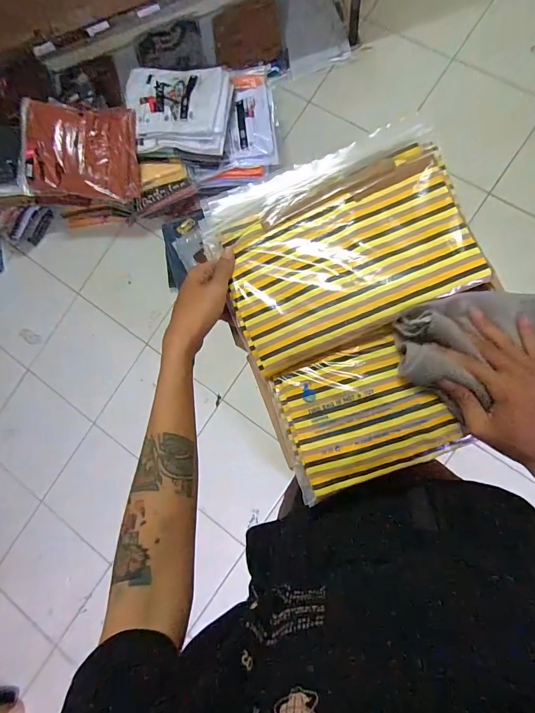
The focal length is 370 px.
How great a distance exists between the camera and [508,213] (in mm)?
1397

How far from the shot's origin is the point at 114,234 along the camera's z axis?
1611 millimetres

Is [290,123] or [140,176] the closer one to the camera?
[140,176]

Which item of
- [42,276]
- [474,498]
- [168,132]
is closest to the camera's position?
[474,498]

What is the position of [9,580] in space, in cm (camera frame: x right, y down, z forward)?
(-114.8, 99.6, 166.3)

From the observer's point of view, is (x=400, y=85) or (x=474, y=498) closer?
(x=474, y=498)

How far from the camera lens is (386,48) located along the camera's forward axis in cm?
146.0

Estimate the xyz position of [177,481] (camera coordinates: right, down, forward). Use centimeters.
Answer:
(-8.6, 12.0, 35.9)

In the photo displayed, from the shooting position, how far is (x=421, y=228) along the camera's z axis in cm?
42.7

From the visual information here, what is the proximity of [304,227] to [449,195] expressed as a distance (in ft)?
0.549

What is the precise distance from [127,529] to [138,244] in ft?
4.602

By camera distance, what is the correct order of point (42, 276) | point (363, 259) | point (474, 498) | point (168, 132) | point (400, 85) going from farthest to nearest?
point (42, 276) > point (400, 85) > point (168, 132) > point (474, 498) > point (363, 259)

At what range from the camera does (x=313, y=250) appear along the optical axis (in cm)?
44.6

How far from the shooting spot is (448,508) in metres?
0.492

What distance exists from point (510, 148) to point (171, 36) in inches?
58.92

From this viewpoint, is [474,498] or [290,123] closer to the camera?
[474,498]

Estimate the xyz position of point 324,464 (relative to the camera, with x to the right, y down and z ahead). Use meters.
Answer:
(0.066, 0.126, 0.435)

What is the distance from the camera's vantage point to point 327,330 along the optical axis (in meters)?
0.435

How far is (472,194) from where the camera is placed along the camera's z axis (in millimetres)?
1423

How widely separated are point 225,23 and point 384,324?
184.5 centimetres

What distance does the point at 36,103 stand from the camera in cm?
126.5

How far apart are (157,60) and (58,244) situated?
93.1cm

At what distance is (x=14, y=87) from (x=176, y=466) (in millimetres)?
1843
